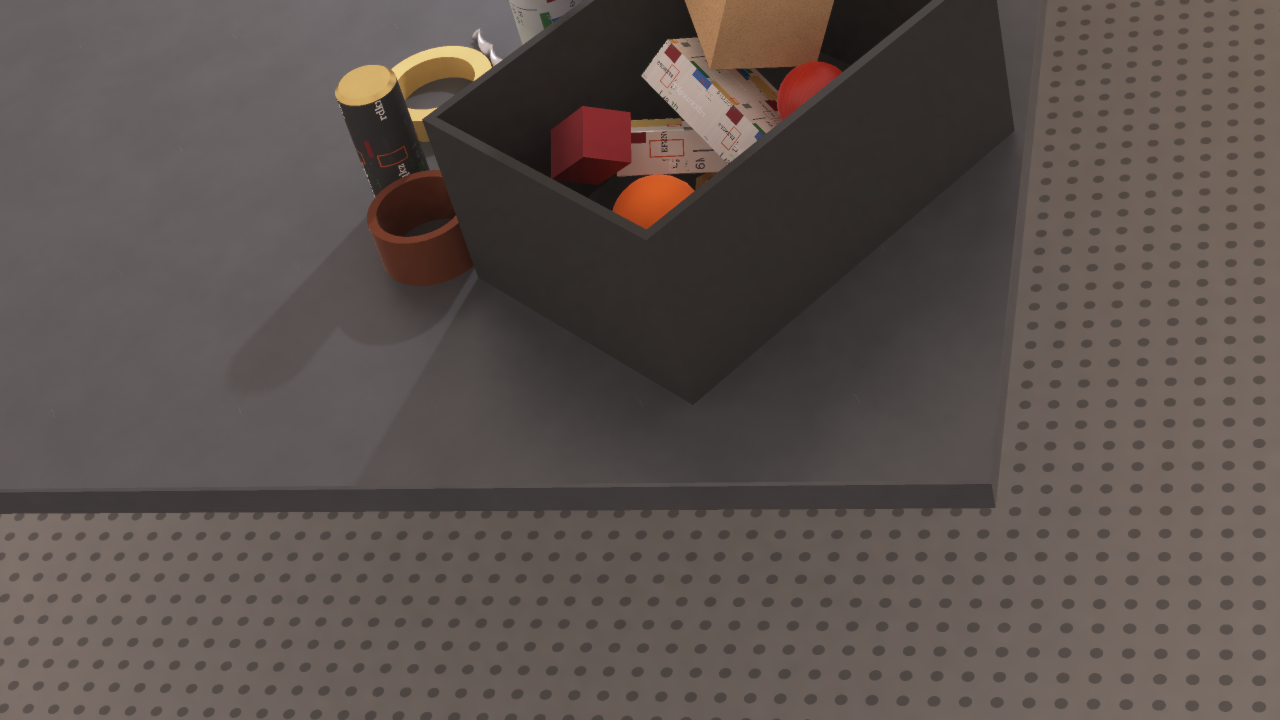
Give me the depth of the can @ (380, 125).
roughly 1.96 metres
Along the viewing direction, how far away is the block @ (591, 145)?
roughly 1.86 metres
Work out how far the surface at (658, 514) is from the camera's viewpoint.
roughly 2.65 metres
